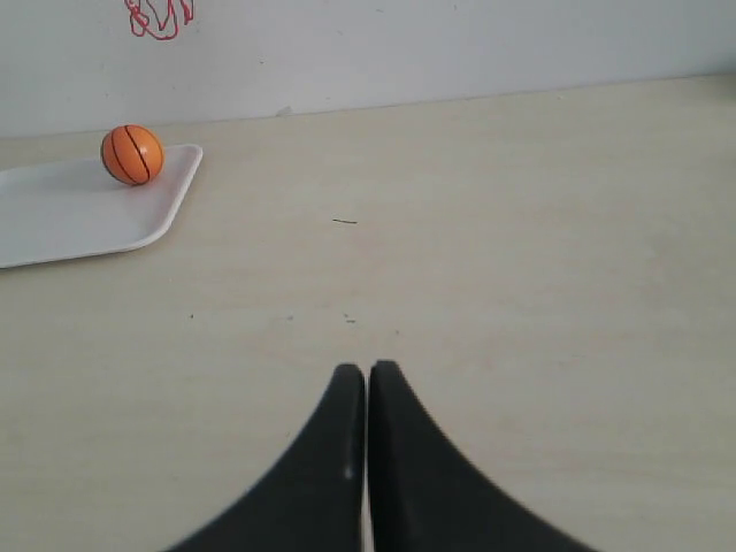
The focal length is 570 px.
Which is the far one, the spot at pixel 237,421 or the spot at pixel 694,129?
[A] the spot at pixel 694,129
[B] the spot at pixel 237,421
A

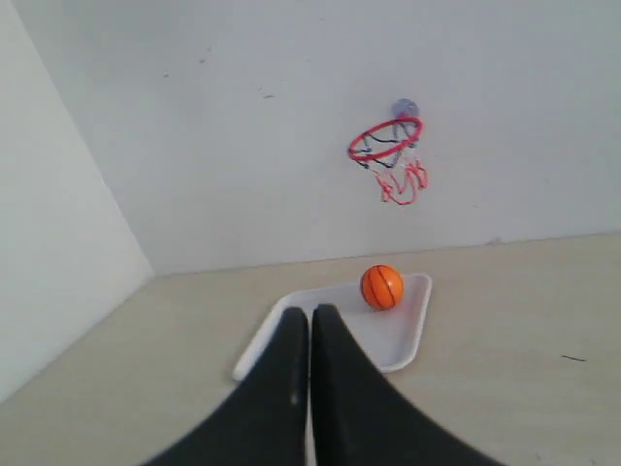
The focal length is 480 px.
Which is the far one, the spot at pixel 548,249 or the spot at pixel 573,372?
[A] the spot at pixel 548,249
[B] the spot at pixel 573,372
A

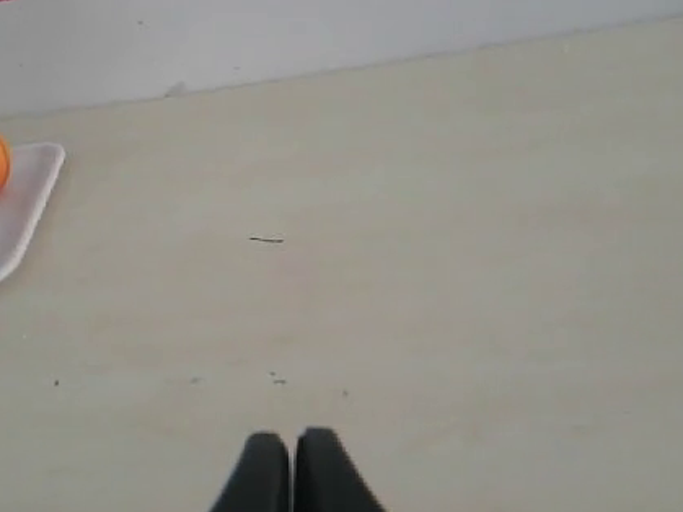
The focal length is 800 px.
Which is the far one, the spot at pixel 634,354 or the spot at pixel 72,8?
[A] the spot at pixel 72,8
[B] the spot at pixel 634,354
A

